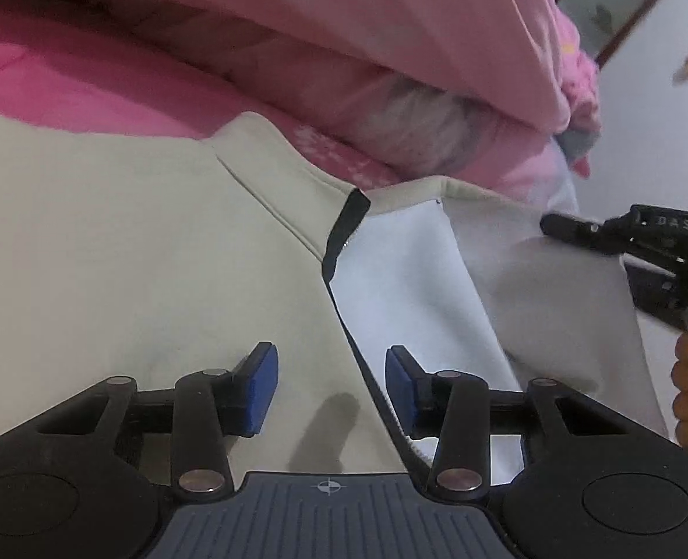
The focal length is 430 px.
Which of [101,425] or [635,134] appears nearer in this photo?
[101,425]

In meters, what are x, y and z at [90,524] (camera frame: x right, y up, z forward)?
(-0.035, -0.035, 0.046)

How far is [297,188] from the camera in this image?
0.23 metres

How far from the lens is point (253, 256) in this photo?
0.18m

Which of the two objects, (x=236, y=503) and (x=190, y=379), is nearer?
(x=236, y=503)

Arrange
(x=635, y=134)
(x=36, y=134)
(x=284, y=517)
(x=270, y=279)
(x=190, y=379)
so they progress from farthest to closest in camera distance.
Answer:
1. (x=635, y=134)
2. (x=270, y=279)
3. (x=36, y=134)
4. (x=190, y=379)
5. (x=284, y=517)

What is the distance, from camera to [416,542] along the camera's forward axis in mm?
50

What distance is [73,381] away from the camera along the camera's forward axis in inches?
3.90

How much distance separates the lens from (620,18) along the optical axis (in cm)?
159.8

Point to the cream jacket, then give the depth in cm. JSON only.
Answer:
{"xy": [95, 248], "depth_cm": 12.9}

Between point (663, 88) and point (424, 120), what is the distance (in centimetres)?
160.7

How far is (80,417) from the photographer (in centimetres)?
7.6

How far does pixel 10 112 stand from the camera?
15.7 cm

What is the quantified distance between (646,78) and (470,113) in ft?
5.24

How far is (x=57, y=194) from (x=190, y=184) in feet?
0.22

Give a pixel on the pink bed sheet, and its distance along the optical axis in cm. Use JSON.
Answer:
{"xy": [9, 73], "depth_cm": 17.2}

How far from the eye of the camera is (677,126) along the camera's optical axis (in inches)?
48.29

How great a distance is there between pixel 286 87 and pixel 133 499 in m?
0.36

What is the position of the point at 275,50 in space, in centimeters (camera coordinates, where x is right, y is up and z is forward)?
(-5.6, 18.8, 32.2)
